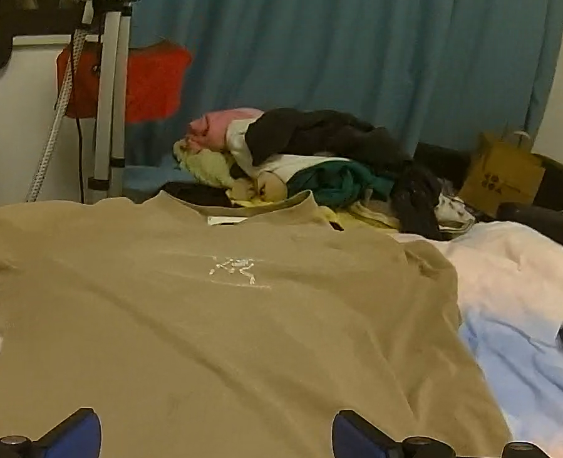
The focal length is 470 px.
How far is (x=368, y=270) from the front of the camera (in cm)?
52.2

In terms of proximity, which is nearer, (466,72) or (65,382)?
(65,382)

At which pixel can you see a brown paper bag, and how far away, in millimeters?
(502, 176), 1613 millimeters

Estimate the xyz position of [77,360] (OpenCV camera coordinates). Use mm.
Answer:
(-152, 96, 316)

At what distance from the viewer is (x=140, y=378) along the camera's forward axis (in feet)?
1.042

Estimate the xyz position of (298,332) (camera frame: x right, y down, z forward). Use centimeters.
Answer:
(1.6, 9.2, 41.4)

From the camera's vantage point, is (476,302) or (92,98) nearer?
(476,302)

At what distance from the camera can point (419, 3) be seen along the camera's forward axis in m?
1.564

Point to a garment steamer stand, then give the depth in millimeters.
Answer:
[104, 76], 925 millimeters

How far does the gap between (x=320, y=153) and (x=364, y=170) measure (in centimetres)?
13.1

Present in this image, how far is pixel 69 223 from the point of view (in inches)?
19.25

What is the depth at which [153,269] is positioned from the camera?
449 mm

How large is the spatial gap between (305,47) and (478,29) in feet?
2.426

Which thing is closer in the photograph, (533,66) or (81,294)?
(81,294)

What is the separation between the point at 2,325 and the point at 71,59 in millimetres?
827

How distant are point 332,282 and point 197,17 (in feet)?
3.995

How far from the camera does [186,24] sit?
54.46 inches

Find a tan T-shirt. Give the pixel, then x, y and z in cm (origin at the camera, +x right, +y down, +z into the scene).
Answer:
(214, 320), at (-5.8, 8.0, 40.1)

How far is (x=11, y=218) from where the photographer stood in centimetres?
46.6

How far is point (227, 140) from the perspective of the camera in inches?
51.84
